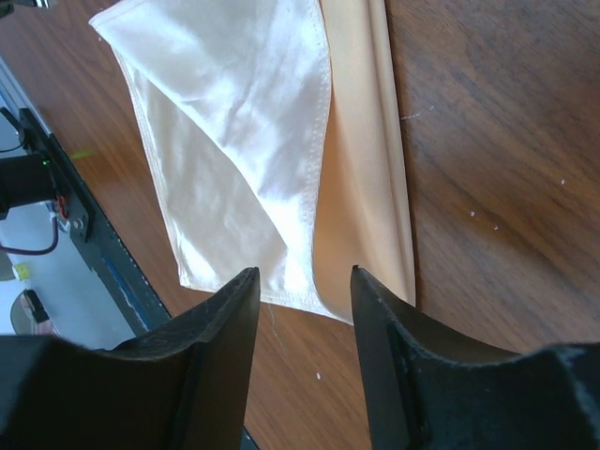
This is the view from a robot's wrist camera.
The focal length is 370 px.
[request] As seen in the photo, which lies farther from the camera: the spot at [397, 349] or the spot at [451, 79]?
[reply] the spot at [451, 79]
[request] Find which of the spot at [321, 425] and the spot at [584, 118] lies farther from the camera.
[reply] the spot at [321, 425]
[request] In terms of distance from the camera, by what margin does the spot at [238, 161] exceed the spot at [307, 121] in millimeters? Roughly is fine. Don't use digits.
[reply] forty-five millimetres
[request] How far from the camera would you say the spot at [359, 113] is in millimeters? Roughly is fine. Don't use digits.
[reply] one hundred eighty-nine millimetres
